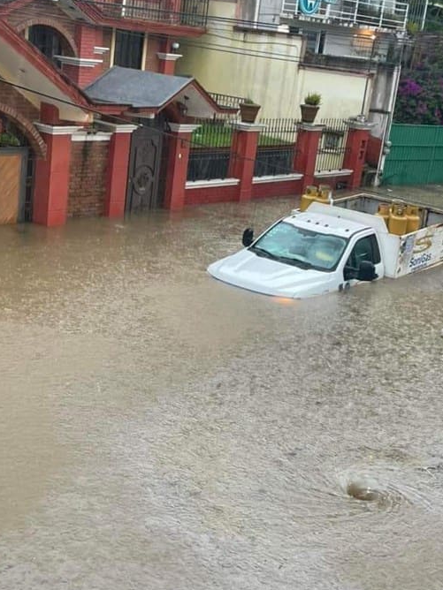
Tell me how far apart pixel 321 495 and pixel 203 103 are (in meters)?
14.7

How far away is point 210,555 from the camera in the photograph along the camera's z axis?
780 cm

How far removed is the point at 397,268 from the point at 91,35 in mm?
16021

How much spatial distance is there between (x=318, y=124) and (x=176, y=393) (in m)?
18.1

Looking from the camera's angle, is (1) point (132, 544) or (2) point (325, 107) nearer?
(1) point (132, 544)

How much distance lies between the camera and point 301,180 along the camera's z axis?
27.4 metres

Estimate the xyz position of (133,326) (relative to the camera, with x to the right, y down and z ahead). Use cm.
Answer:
(-137, 49, 1367)

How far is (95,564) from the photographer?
7.45 m

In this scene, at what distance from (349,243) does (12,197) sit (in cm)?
754

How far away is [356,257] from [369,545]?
9.06 metres

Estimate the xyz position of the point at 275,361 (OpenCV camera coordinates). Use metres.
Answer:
(0.79, 0.98, 12.96)

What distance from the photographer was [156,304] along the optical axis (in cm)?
1498

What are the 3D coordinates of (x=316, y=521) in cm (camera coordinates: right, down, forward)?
(93, 222, 864)

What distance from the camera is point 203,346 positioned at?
13111 mm

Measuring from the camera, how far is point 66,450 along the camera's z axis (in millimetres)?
9446

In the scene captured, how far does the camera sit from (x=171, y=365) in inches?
482

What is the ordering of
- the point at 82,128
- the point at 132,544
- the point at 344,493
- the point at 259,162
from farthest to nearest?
the point at 259,162 > the point at 82,128 > the point at 344,493 > the point at 132,544

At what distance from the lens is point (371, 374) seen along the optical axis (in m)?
13.0

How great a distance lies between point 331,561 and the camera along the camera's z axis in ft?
26.1

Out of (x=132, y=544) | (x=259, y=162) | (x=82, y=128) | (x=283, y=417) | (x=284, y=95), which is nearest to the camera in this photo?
(x=132, y=544)

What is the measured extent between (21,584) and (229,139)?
2041 centimetres

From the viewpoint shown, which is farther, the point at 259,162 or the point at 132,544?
the point at 259,162

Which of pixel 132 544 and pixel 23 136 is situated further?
pixel 23 136
